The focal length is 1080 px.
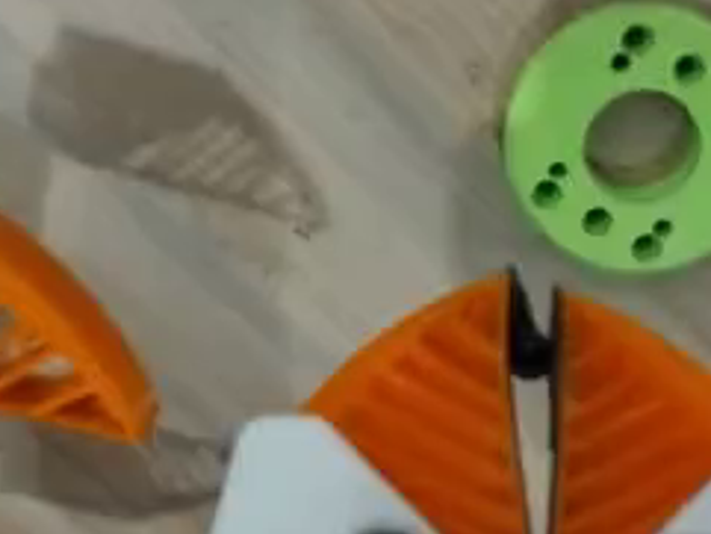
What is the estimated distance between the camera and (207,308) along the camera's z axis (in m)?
0.401

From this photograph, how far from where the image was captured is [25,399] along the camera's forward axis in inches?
9.17

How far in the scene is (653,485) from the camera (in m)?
0.128

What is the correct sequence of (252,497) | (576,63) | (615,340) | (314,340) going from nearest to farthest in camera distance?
(252,497) → (615,340) → (576,63) → (314,340)

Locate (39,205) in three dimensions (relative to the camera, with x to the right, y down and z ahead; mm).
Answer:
(-108, -22, 396)

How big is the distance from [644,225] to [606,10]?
7.1 cm

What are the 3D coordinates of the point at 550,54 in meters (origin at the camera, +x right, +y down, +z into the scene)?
(0.061, -0.066, 0.331)

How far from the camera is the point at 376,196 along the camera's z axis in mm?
377

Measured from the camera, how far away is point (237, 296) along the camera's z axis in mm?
398

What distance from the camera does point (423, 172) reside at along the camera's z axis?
37.1 cm

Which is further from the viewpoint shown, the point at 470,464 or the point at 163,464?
the point at 163,464

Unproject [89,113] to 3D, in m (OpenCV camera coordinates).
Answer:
(-0.088, -0.052, 0.382)

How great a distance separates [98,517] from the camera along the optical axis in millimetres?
440

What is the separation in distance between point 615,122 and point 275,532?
25.8cm

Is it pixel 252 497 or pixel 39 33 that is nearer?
pixel 252 497

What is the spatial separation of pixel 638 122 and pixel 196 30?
0.487 ft

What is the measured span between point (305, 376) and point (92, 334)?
183 mm

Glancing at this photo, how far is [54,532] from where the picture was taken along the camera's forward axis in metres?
0.445

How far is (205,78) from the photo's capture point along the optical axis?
37.1cm

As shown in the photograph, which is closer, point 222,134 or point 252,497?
point 252,497

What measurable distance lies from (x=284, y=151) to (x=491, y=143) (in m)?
0.071

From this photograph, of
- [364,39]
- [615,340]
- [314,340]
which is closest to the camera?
[615,340]

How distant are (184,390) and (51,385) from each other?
0.596 ft
